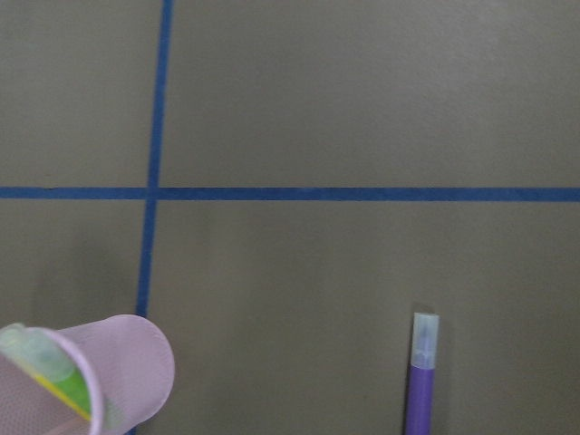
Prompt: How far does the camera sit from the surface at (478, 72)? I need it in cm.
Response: Somewhere near 30.5 cm.

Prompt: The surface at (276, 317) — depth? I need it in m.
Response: I'd say 0.312 m.

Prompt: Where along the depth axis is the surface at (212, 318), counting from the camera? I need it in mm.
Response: Somewhere near 321 mm.

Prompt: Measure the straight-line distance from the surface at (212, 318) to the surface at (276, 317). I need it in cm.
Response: My estimate is 5.1 cm.

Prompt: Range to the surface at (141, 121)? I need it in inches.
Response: I'd say 13.8 in.

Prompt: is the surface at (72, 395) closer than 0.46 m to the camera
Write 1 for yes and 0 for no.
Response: 1

